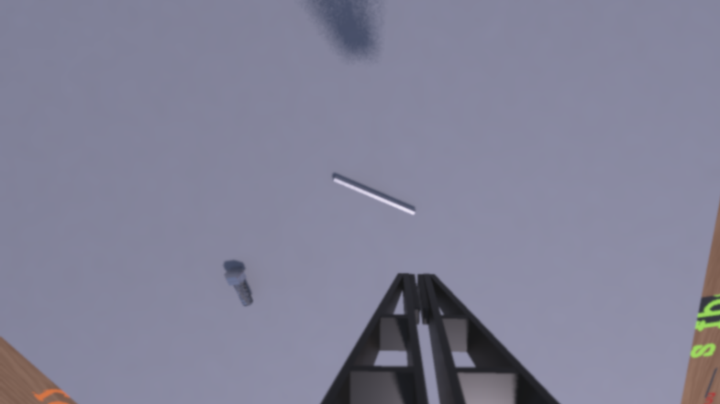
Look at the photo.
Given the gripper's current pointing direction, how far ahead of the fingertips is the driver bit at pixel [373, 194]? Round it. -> 8 cm
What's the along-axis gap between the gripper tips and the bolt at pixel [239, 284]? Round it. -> 9 cm
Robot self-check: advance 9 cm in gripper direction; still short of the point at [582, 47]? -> nope
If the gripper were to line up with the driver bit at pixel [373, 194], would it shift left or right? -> left
